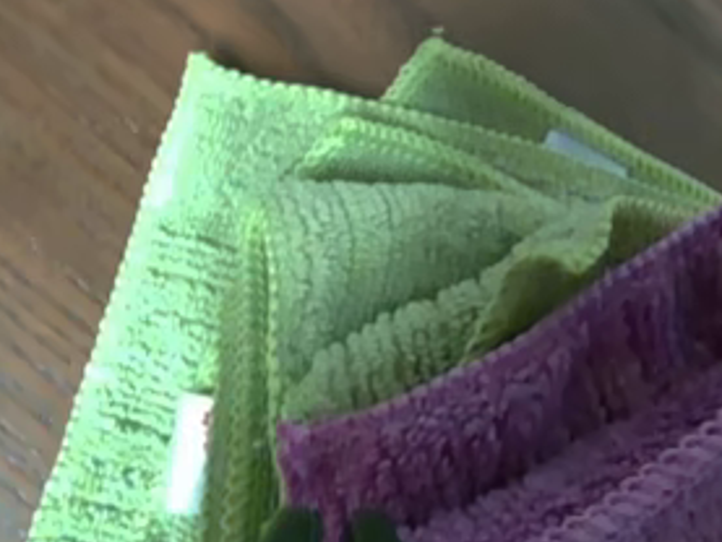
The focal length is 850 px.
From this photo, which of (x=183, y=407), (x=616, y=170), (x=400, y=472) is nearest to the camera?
(x=400, y=472)

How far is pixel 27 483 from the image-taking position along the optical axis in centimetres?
15.6

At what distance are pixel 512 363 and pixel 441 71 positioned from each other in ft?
0.256

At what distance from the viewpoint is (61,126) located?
0.167 meters

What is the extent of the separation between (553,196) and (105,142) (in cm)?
8.9

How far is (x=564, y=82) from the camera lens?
198mm

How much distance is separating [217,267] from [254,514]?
0.173ft

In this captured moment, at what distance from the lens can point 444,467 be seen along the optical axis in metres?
0.114

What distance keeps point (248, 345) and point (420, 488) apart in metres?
0.039

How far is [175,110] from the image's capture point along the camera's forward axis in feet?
0.545

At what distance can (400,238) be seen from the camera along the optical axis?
0.456 feet

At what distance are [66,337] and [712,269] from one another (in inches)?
4.52

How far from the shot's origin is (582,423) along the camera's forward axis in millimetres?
121

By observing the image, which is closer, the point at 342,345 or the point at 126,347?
the point at 342,345

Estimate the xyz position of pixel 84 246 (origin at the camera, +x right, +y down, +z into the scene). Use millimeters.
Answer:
(-54, -5, 164)

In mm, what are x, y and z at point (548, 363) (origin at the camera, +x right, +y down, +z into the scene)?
(26, 13, 120)

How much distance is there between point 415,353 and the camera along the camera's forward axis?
13.0 cm

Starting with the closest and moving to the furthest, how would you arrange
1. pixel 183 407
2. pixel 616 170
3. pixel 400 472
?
1. pixel 400 472
2. pixel 183 407
3. pixel 616 170

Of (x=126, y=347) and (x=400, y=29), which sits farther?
(x=400, y=29)

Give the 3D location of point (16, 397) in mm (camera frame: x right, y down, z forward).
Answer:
(-65, 24, 157)

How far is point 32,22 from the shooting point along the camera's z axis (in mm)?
168

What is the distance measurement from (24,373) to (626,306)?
0.109m

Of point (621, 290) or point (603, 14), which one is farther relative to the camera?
point (603, 14)
